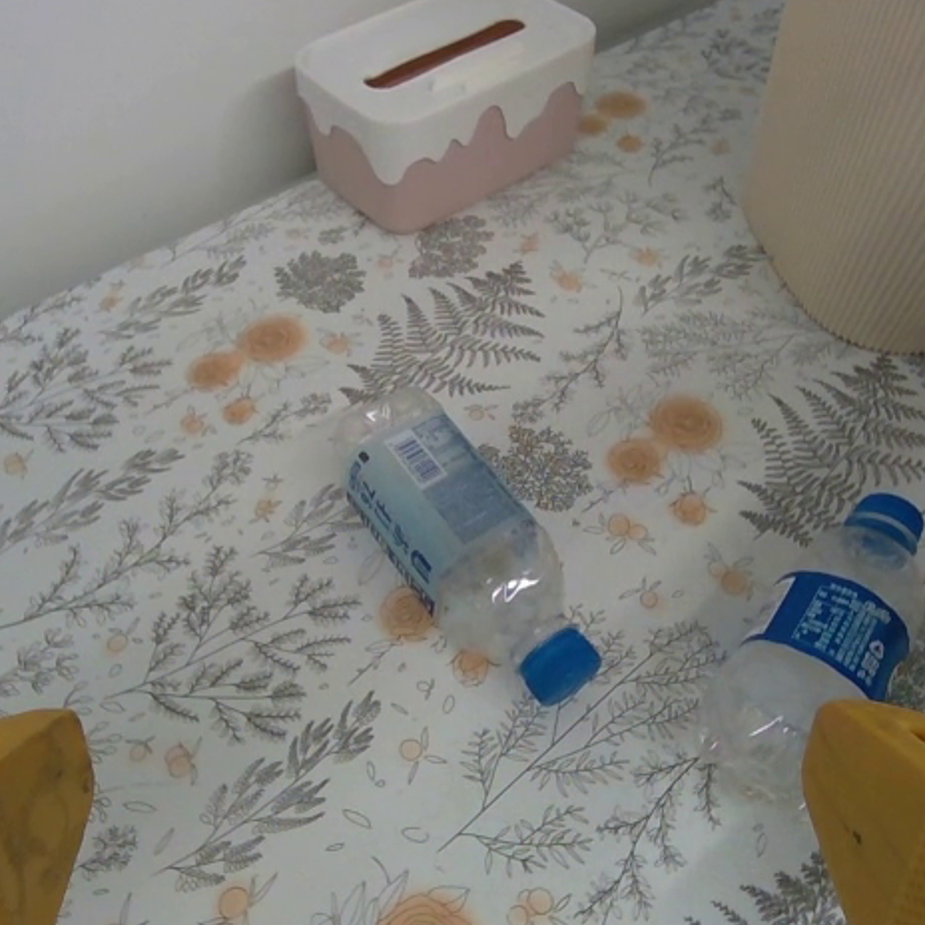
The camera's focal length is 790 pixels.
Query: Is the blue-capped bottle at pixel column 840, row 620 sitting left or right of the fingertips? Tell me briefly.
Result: The answer is right.
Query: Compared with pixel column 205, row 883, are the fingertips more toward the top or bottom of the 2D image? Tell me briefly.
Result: The fingertips are nearer the top of the 2D image than pixel column 205, row 883.
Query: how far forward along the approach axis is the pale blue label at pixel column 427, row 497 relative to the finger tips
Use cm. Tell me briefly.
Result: Looks like 23.9 cm.
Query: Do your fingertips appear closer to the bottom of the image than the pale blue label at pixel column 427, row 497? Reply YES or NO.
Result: YES.
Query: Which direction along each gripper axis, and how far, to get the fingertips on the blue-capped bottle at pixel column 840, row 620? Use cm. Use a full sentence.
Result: The gripper should go 15.8 cm to the right, 12.0 cm down and 18.1 cm forward.
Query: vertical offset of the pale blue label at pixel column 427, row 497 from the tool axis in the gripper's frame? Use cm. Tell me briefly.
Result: Shift 9.6 cm down.
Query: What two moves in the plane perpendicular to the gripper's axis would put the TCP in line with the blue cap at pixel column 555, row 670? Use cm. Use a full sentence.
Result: The gripper should go 4.7 cm to the right and 14.6 cm down.
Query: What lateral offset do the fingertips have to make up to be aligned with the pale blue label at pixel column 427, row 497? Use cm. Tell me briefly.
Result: It's 0.6 cm to the left.
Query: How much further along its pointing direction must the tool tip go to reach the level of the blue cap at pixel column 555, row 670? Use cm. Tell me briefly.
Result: Approximately 18.3 cm.
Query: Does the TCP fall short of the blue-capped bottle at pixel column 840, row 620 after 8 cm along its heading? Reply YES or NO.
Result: YES
